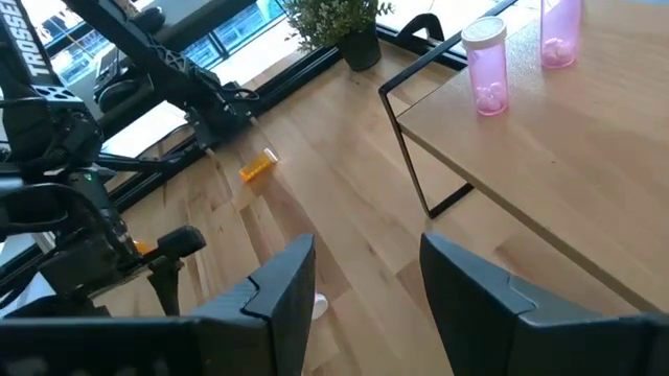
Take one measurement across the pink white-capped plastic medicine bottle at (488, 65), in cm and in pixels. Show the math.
True size: about 2.3 cm
Opposite edges: (468, 66), (505, 65)
Size in pixels = sqrt((505 - 468)^2 + (66 - 65)^2) = 37 px
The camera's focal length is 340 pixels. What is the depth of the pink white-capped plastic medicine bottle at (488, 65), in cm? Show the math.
Depth = focal length * true size / size in pixels = 340 * 2.3 / 37 = 21.1 cm
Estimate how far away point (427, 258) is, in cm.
10.1
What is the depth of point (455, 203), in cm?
39.1
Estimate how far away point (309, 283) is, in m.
0.090
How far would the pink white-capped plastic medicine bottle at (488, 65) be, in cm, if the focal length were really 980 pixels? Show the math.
Depth = focal length * true size / size in pixels = 980 * 2.3 / 37 = 60.9 cm
